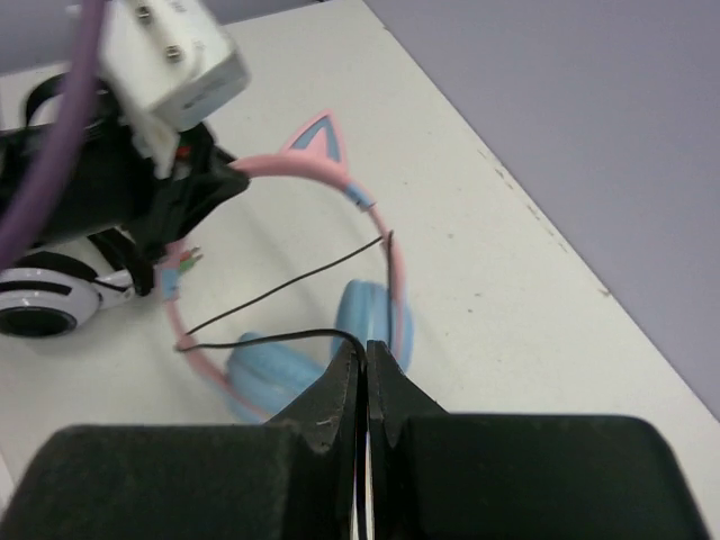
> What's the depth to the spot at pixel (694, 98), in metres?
approximately 0.439m
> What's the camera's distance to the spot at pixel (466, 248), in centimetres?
approximately 59.8cm
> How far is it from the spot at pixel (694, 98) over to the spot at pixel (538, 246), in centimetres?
approximately 24.8cm
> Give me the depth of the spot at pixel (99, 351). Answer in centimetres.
approximately 44.6cm
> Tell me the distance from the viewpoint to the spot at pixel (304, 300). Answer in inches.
approximately 20.3in
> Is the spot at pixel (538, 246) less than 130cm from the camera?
yes
